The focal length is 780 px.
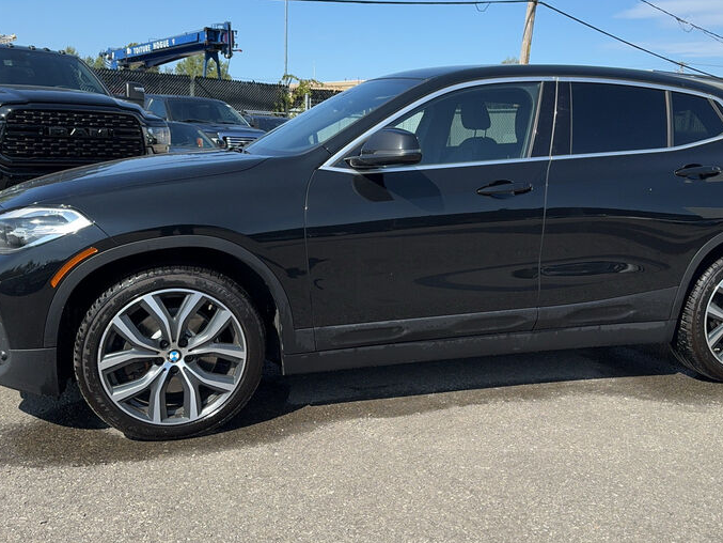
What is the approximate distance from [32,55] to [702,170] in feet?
24.1

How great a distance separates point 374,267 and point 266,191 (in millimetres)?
616

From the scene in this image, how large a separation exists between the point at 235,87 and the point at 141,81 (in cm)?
440

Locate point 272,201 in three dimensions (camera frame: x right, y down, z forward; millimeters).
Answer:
(-406, -323, 3587)

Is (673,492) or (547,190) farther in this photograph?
(547,190)

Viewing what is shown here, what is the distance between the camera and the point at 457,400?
13.7ft

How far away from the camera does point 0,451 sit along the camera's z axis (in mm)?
3549

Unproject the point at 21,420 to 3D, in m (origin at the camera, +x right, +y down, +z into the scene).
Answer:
(-1.65, 0.72, 3.88)

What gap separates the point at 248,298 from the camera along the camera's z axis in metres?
3.67

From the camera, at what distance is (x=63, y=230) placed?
3.42m

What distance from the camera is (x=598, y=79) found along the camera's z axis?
419 centimetres

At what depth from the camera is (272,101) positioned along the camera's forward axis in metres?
29.3

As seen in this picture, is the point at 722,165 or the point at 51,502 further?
the point at 722,165

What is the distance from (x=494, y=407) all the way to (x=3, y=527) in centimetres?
232

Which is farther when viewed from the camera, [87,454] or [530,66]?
[530,66]

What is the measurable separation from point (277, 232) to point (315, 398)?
3.49ft

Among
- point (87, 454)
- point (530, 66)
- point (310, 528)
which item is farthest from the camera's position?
point (530, 66)

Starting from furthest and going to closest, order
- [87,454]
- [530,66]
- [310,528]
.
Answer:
[530,66] > [87,454] > [310,528]

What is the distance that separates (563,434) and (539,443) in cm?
17

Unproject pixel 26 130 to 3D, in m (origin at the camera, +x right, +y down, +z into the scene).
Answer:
(-2.98, -1.25, 7.02)

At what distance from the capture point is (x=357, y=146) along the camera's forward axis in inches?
147

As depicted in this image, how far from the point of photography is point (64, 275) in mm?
3401

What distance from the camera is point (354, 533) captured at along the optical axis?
2.88m
